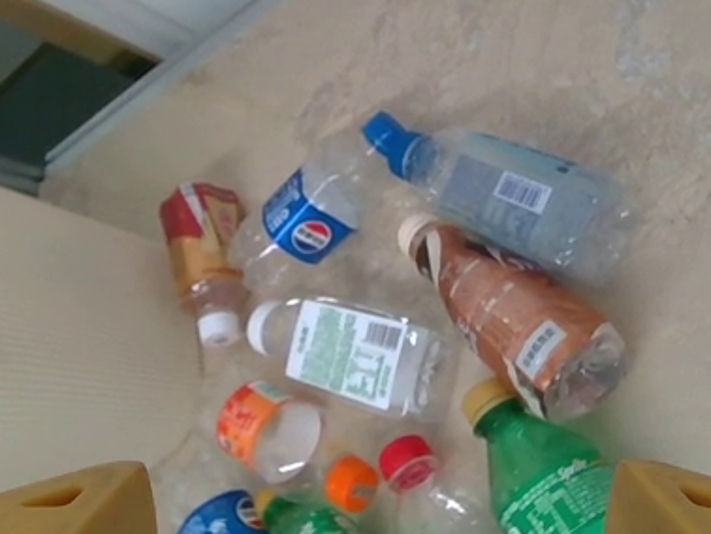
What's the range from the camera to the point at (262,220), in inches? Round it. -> around 21 inches
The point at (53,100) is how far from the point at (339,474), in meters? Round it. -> around 2.88 meters
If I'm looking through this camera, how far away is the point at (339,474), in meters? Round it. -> around 0.45 meters
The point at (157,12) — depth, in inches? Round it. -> around 32 inches
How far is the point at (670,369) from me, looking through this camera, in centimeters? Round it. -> around 37 centimeters
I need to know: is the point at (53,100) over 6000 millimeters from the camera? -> no
